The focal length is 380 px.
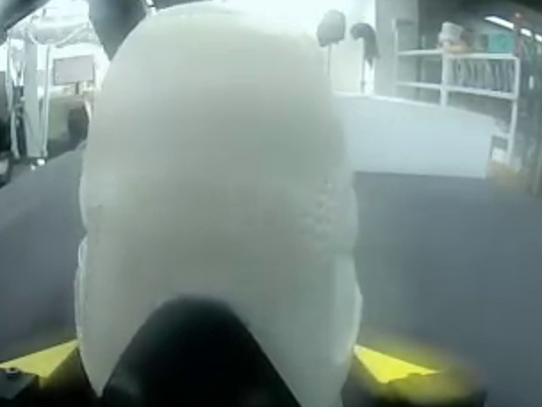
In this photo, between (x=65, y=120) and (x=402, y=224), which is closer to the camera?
(x=402, y=224)

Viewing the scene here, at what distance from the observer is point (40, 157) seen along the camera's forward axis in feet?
6.14

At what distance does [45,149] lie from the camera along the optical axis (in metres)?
1.90

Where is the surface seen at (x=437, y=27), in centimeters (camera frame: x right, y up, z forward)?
(234.5, 237.3, 439.4)

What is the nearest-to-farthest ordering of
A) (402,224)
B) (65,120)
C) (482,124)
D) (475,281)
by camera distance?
(475,281) → (402,224) → (482,124) → (65,120)

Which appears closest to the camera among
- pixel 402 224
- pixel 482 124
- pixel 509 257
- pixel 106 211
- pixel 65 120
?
pixel 106 211

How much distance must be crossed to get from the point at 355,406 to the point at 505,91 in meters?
3.78

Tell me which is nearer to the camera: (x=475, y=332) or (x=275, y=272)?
(x=275, y=272)

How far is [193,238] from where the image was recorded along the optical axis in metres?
0.07

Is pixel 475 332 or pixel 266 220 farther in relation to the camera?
pixel 475 332

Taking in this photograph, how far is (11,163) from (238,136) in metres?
2.22

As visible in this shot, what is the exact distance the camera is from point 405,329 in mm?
171

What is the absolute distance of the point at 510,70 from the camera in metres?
2.80

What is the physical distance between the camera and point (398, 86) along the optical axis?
4864 millimetres

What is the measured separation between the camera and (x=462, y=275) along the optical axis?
8.85 inches

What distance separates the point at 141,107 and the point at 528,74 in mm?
3668

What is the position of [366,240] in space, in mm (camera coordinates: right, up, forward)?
(71, -27, 274)

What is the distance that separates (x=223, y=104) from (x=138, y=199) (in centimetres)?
2.3

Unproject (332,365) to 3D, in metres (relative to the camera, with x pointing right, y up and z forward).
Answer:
(0.014, -0.035, 0.076)

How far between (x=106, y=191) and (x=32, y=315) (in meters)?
0.13

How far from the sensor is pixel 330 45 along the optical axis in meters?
4.50

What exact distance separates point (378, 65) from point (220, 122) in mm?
5255

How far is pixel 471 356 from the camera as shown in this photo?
5.86 inches
